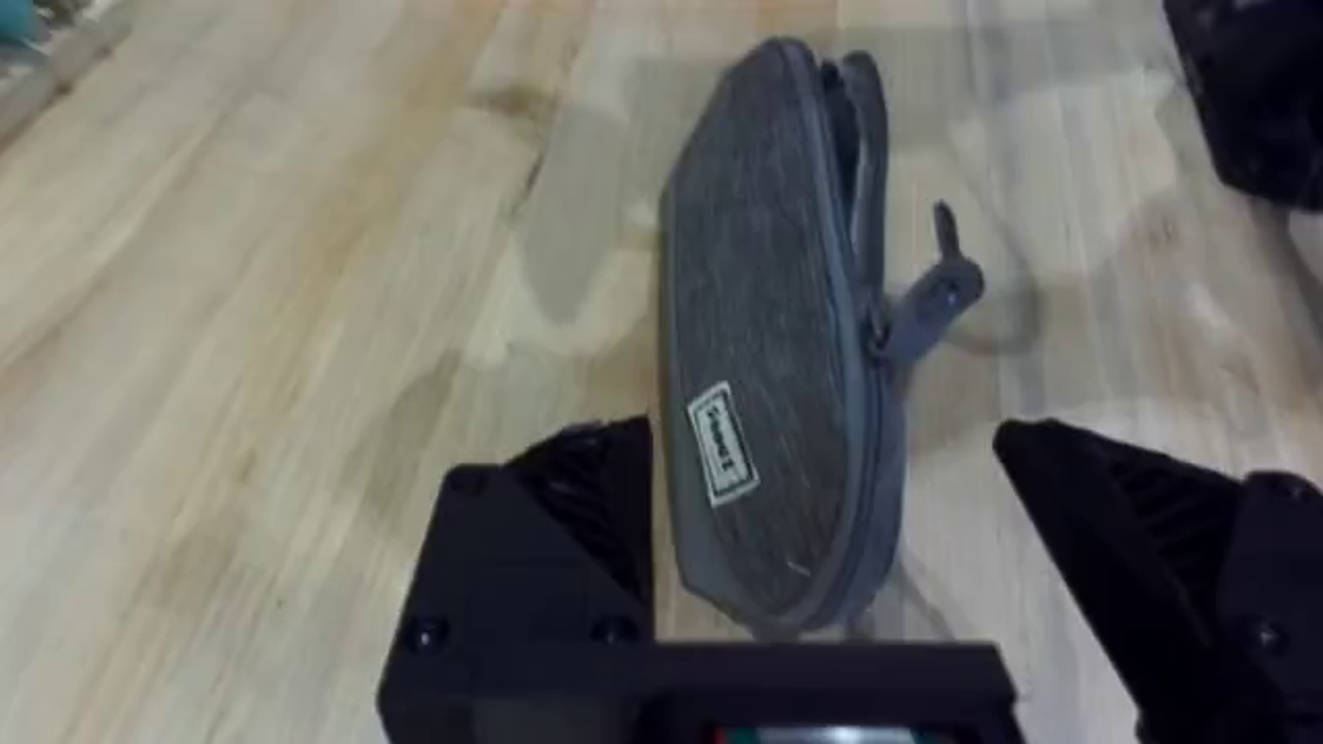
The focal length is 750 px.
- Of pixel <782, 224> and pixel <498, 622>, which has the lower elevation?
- pixel <782, 224>
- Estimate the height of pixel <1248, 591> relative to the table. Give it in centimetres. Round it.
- 19 centimetres
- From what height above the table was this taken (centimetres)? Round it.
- 26 centimetres
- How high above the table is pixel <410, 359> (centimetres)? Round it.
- 0 centimetres
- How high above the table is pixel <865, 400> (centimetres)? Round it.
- 9 centimetres
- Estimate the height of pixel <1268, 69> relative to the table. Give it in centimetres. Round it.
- 3 centimetres
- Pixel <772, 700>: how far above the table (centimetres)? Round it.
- 18 centimetres
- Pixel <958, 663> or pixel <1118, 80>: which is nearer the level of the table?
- pixel <1118, 80>
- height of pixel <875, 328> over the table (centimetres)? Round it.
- 10 centimetres
